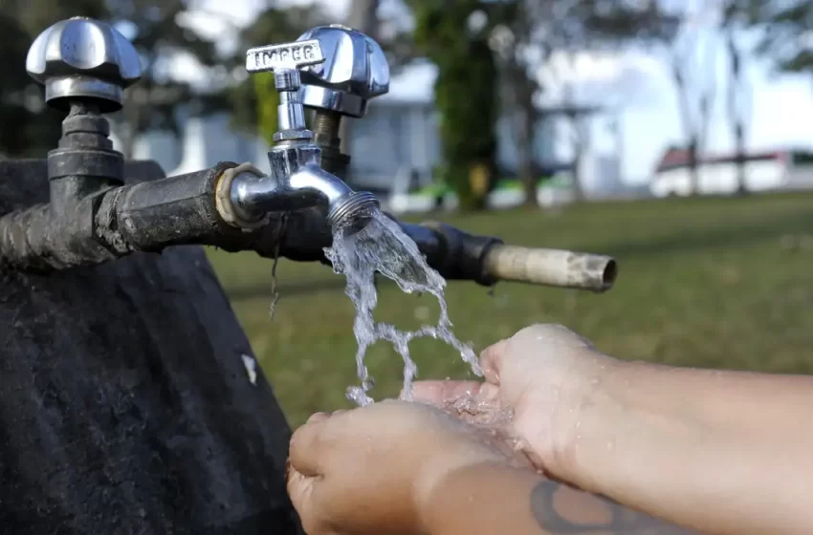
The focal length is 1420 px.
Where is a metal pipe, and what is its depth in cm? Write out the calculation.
Position in the image: (551, 267)
Opposite edges: (483, 260), (617, 274)
Size in pixels = sqrt((617 - 483)^2 + (274 - 260)^2) = 135 px
Physical size: about 8.5 cm
Depth = focal length * physical size / size in pixels = 1420 * 8.5 / 135 = 89.4 cm
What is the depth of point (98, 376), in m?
0.811
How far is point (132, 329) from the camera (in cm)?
84.4
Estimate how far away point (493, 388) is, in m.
0.799
